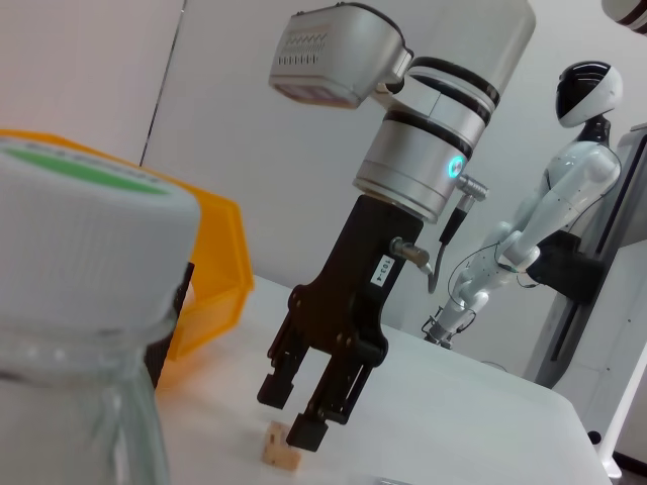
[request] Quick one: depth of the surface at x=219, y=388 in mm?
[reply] About 448 millimetres.
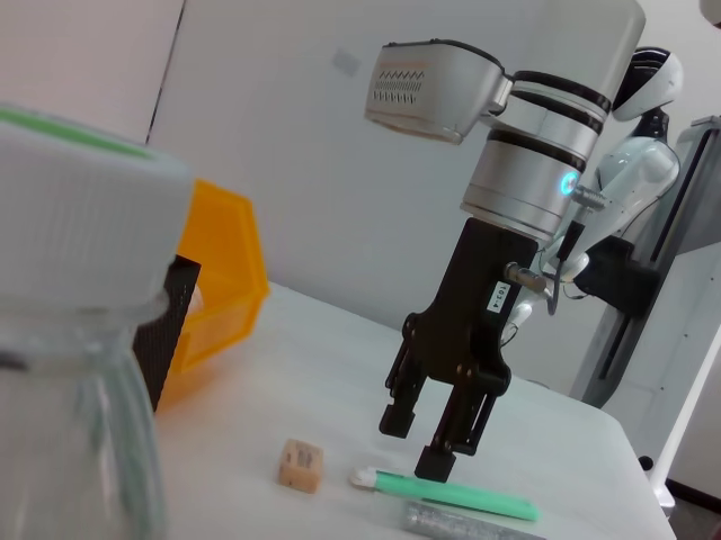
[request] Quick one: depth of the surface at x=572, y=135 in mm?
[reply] About 375 millimetres.
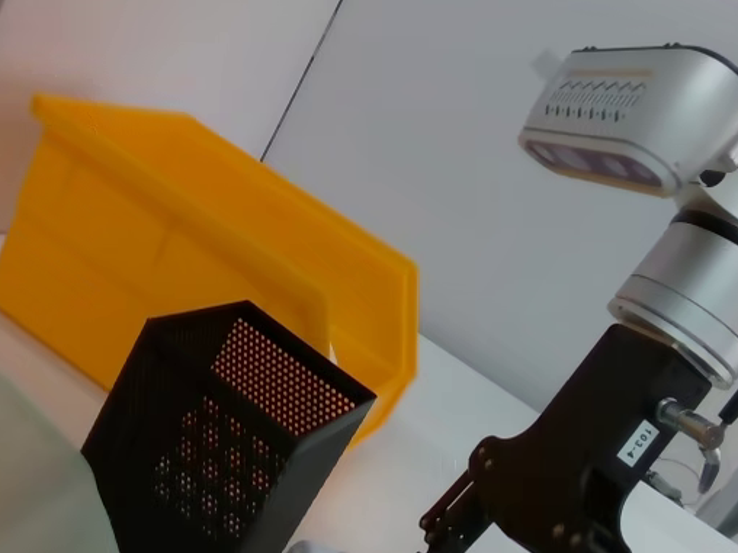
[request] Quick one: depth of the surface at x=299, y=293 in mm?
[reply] About 407 millimetres.
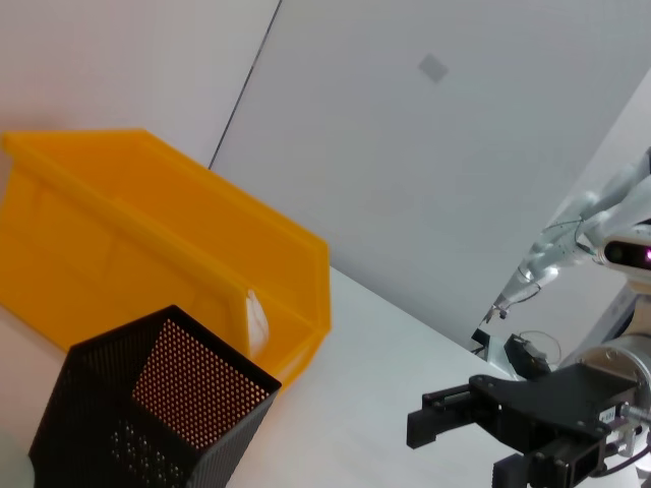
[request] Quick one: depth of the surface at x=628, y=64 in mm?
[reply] About 651 millimetres.
